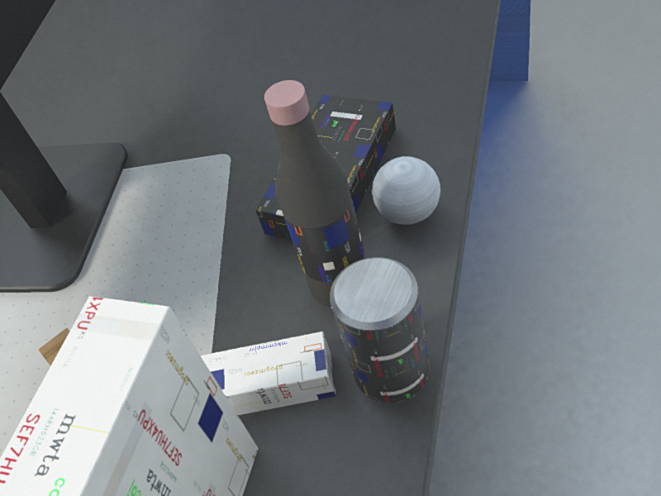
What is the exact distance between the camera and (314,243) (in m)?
0.608

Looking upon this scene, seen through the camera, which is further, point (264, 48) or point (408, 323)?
point (264, 48)

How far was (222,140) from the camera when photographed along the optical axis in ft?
2.835

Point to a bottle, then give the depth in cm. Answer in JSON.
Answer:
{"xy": [312, 193], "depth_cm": 56.7}

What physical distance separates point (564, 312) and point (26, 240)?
1.092 m

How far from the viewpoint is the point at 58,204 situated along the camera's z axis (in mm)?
822

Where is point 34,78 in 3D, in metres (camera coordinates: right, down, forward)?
(-0.421, -0.241, 1.026)

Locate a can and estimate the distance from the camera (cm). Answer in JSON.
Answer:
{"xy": [382, 328], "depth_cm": 51.6}

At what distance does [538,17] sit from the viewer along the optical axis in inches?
84.25

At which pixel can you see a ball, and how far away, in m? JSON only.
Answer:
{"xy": [406, 190], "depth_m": 0.678}

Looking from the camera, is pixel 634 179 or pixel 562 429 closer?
pixel 562 429

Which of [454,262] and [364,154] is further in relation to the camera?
[364,154]

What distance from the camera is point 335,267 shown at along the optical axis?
24.96 inches

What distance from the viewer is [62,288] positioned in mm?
754

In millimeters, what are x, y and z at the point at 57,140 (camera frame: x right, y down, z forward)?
(-349, -137, 923)

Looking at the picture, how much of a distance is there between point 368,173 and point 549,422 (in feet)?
2.664

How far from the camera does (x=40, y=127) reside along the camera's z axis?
94.8cm

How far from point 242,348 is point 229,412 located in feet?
0.303

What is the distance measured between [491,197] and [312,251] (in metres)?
1.192

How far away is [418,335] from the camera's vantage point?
55.3 cm
